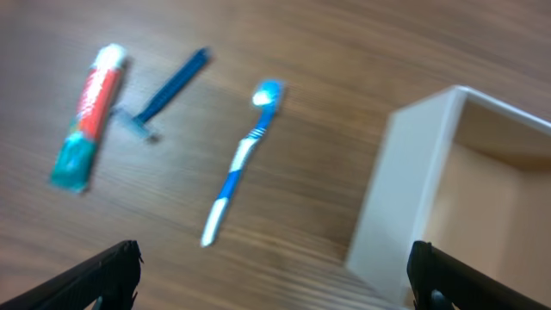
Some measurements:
Lateral offset direction of the toothpaste at pixel [70, 176] relative to the TCP: left or right?
Answer: left
How far should you strafe to line up with the toothbrush at pixel [269, 93] (inches)?
Answer: left: 0.3 inches
Guess how far the toothbrush at pixel [269, 93] is from the lens. In inches, please.
Answer: 11.7 inches
Tool tip moves 10 inches along its heading. Still short of the toothpaste at pixel [70, 176] afterwards?
Answer: no
